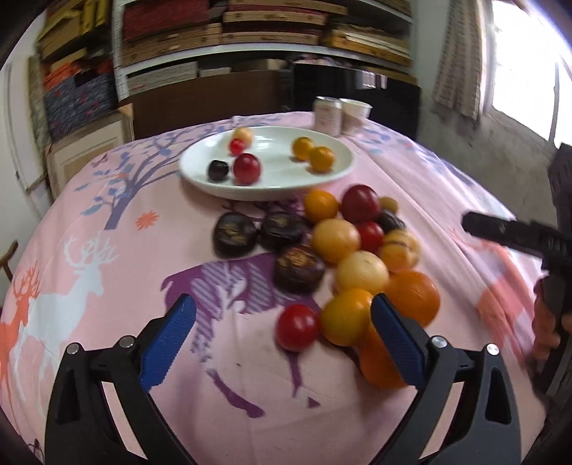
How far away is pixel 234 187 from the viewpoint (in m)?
0.213

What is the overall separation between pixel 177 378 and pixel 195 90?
3.951 ft

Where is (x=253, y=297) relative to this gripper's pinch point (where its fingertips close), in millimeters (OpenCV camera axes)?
(-23, 13, 37)

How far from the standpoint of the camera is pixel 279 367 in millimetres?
127

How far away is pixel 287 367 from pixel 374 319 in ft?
0.217

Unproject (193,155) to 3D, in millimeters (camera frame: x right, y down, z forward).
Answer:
(-139, -126, 310)

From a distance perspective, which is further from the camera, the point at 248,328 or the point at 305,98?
the point at 305,98

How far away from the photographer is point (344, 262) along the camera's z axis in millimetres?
161

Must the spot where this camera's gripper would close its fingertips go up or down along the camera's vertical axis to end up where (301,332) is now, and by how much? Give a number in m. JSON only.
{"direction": "down", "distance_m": 0.023}

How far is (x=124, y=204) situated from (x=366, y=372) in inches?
13.67

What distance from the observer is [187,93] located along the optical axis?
2.890 ft

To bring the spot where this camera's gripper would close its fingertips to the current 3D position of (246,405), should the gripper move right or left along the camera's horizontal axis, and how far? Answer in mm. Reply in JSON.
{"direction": "left", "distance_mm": 22}

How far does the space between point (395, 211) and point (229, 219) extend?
18.4 cm

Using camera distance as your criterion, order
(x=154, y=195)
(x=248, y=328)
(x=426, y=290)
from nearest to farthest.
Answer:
(x=426, y=290) → (x=248, y=328) → (x=154, y=195)

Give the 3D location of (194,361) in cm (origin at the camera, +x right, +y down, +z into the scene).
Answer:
(-6.1, 8.6, 12.5)

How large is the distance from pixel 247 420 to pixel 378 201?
0.210 meters

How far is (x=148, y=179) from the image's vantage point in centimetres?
30.8

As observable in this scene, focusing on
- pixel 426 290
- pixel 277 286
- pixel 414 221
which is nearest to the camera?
pixel 426 290

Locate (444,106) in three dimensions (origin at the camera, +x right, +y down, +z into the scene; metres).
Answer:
(1.140, -0.915, 1.028)

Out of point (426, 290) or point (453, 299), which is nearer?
point (426, 290)

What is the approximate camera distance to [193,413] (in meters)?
0.097

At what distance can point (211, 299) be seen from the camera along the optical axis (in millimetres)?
164

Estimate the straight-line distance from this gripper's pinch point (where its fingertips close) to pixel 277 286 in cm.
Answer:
4.6

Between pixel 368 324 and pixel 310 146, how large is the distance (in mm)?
281

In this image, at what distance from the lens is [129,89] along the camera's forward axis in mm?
767

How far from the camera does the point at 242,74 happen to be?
0.911 meters
